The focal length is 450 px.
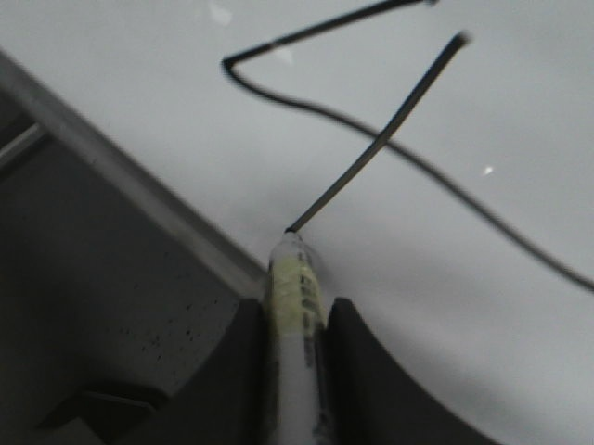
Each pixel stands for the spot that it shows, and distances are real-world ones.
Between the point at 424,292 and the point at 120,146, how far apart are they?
152 millimetres

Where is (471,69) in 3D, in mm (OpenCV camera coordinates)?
(53, -45, 143)

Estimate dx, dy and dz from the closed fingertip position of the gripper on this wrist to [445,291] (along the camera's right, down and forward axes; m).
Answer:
(0.050, -0.004, 0.043)

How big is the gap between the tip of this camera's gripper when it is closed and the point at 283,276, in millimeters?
17

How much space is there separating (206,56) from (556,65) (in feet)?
0.41

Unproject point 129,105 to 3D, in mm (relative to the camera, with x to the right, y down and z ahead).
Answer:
(-78, -49, 209)

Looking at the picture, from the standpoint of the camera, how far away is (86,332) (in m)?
1.06

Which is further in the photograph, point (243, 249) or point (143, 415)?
point (143, 415)

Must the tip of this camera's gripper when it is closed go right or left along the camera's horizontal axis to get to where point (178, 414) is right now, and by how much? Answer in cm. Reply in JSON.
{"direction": "left", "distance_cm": 1.9}

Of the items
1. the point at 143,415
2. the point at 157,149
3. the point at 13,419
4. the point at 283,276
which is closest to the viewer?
the point at 283,276

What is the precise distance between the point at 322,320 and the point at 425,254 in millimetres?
65

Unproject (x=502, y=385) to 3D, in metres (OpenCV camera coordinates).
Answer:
(0.070, 0.060, 0.159)

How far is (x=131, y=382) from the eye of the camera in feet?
3.33

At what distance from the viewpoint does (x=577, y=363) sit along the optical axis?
0.481ft

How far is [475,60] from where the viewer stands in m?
0.14

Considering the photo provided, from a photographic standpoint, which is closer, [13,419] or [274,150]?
[274,150]

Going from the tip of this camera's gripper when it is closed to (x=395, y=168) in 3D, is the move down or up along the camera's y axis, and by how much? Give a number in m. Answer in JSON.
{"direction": "up", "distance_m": 0.047}

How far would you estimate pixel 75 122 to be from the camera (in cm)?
22.5

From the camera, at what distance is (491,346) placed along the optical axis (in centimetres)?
15.8

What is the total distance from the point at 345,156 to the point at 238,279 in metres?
0.07

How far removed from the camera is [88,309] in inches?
42.57

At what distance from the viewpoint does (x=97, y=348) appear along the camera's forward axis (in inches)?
41.18

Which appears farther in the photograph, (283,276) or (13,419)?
(13,419)

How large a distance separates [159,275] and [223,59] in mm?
999

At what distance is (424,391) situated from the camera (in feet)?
0.25

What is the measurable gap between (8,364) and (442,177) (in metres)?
1.18

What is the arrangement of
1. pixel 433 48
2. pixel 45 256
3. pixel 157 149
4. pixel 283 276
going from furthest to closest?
1. pixel 45 256
2. pixel 157 149
3. pixel 433 48
4. pixel 283 276
